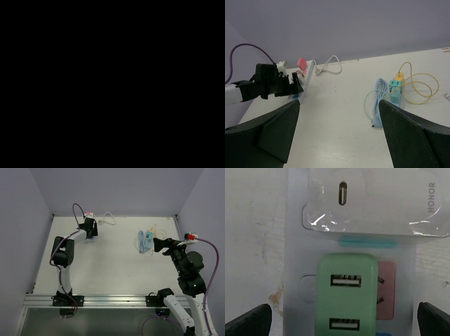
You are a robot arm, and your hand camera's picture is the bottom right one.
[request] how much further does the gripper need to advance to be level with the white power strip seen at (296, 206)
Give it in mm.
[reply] 49 mm
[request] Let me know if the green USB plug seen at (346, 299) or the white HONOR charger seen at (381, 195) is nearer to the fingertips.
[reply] the green USB plug
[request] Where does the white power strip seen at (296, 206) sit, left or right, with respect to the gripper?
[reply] left
